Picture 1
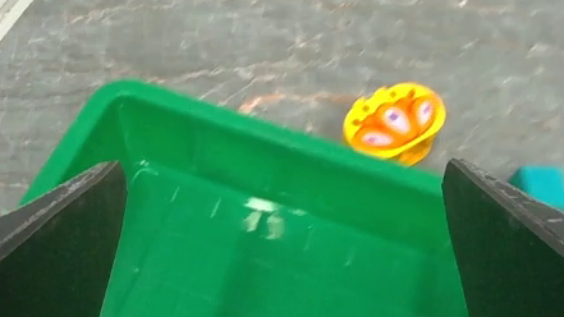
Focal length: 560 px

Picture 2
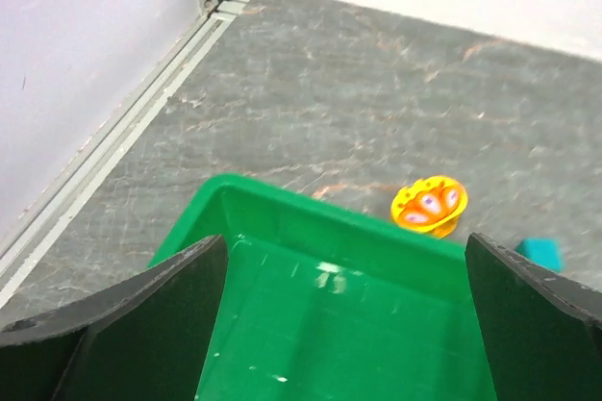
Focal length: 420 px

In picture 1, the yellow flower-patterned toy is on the right.
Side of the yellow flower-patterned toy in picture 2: right.
